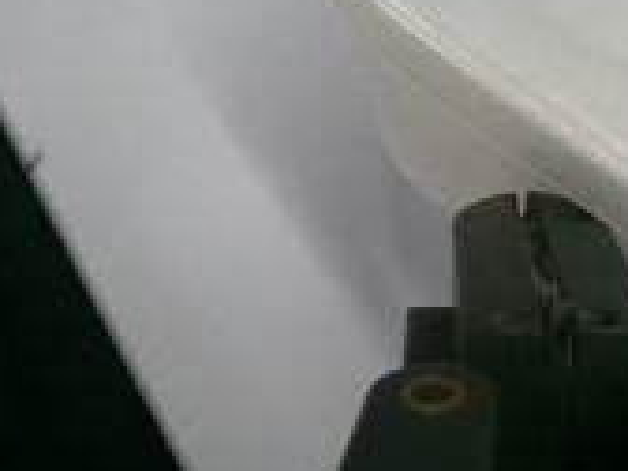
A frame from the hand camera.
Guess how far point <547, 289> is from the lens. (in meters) about 0.086 meters
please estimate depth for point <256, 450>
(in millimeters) about 159 millimeters
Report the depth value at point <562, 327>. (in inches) about 3.1 inches
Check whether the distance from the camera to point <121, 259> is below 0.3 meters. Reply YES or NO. YES
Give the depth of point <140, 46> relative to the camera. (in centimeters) about 18.8 centimeters
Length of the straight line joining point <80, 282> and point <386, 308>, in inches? about 2.5 inches
